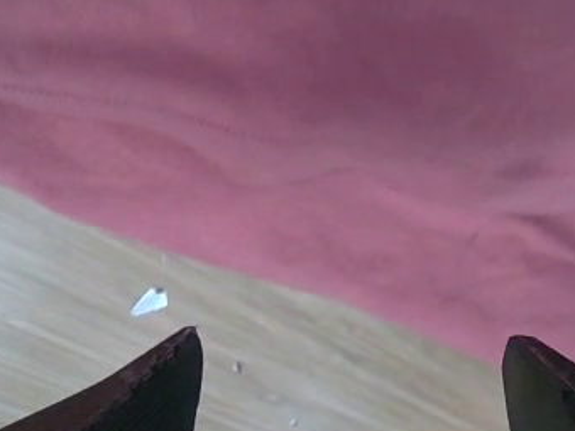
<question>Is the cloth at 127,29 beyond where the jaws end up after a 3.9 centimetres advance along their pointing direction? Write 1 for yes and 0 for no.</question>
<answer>1</answer>
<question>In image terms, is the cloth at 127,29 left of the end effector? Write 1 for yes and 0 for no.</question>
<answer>1</answer>
